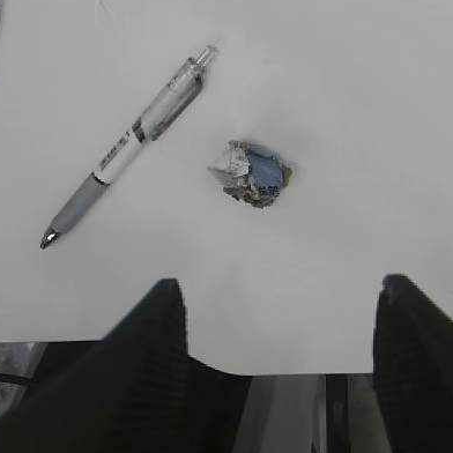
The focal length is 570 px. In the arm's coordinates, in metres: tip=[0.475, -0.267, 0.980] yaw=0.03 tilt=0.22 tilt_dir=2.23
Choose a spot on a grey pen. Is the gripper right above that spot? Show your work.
Grey pen: at (180, 91)
Going straight down, the gripper lands at: (315, 133)
Error right in the image ≈ -0.071 m
Error up in the image ≈ 0.022 m
Image right, in the arm's axes = (cos(yaw), sin(yaw)) = (cos(0.03), sin(0.03)) = (1.000, 0.030)
Image up, in the arm's axes = (-sin(yaw), cos(yaw)) = (-0.030, 1.000)
Move = error right · image right + error up · image up = -0.071 · (1.000, 0.030) + 0.022 · (-0.030, 1.000) = (-0.072, 0.020) m
Goal = tip + move = (0.475, -0.267) + (-0.072, 0.020) = (0.403, -0.247) m
Length of the move = √((-0.072)² + 0.020²) = 0.075 m
Lined up (within 0.02 m)? 0.075 ≥ 0.02, so no
